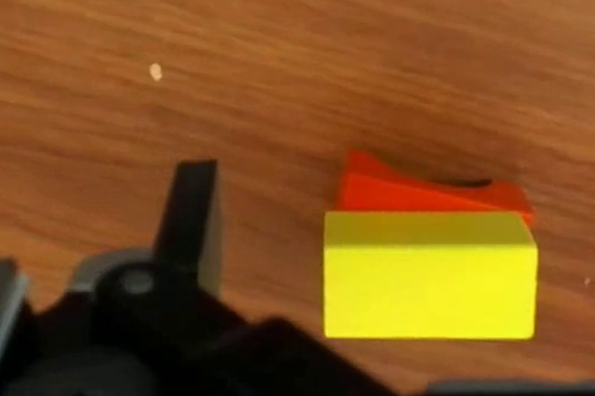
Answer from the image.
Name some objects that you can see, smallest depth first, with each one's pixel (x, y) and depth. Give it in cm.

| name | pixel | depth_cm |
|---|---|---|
| yellow block | [450, 274] | 24.9 |
| red block | [366, 183] | 27.7 |

